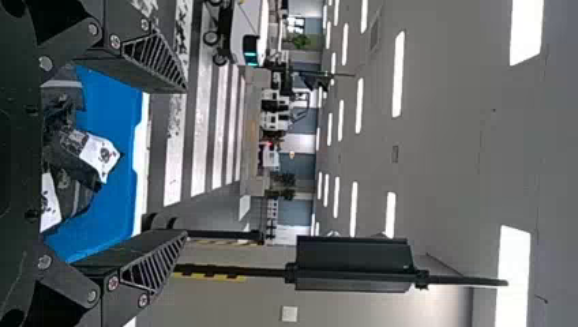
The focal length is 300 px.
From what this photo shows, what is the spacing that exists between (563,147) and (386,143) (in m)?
3.246

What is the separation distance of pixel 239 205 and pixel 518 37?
5846 millimetres

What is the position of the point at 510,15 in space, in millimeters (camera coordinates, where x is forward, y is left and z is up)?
(2240, -1695, 1128)

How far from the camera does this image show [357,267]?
5.794 feet

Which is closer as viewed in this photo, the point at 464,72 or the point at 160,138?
the point at 160,138

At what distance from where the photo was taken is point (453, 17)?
3074mm

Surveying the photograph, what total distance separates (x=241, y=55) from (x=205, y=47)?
446mm

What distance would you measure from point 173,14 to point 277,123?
7672 mm

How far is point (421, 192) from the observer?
11.696ft

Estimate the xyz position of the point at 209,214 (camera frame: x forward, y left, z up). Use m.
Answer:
(4.225, 1.148, -0.749)

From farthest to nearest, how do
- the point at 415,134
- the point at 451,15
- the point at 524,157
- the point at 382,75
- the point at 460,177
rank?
the point at 382,75
the point at 415,134
the point at 451,15
the point at 460,177
the point at 524,157

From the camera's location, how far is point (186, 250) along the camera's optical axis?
2915mm

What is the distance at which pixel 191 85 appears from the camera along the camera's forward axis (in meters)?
3.157

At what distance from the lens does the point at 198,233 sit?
2.498 meters

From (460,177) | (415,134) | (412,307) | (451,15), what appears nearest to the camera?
(412,307)

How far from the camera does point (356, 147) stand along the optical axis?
6998 mm

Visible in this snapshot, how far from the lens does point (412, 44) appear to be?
408.8 cm

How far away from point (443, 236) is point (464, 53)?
182.2 centimetres

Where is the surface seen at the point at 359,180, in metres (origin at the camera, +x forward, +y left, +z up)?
(6.517, -1.540, -0.401)

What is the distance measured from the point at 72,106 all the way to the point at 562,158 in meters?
2.304

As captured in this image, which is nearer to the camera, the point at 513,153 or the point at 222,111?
the point at 513,153

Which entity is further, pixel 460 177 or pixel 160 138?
pixel 460 177

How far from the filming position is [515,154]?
81.95 inches
